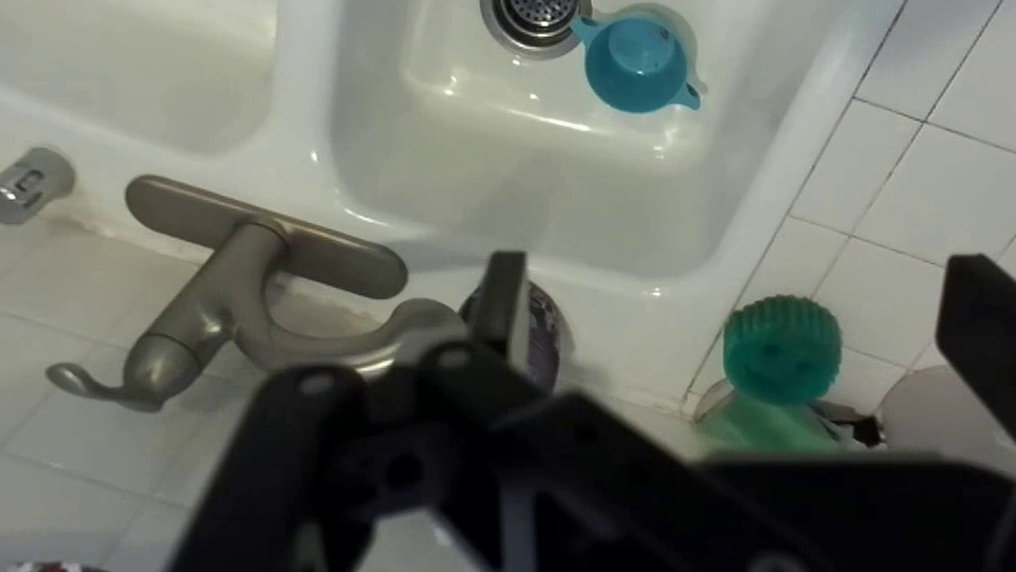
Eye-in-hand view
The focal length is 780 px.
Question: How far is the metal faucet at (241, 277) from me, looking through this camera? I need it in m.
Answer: Roughly 0.643 m from the viewpoint.

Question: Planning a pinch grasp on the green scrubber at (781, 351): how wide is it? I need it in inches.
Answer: Around 3.8 in across.

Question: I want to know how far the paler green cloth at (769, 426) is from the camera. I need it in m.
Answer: It's roughly 0.712 m from the lens.

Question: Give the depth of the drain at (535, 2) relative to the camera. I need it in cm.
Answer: 76.6 cm from the camera.

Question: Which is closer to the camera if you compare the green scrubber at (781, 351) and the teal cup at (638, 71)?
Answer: The green scrubber sits closer.

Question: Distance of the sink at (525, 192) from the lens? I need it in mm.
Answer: 770 mm, roughly.

